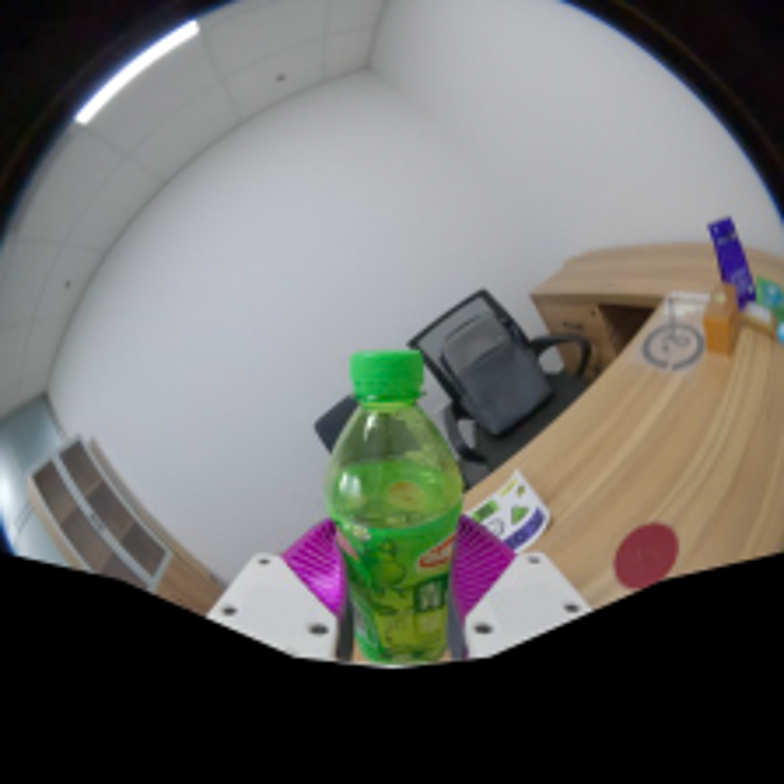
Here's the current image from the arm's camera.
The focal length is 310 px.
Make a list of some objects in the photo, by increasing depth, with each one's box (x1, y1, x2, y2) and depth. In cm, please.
white printed paper: [466, 469, 550, 553], 41.4 cm
wooden cabinet: [532, 294, 651, 378], 83.9 cm
black office chair: [410, 290, 592, 486], 106.2 cm

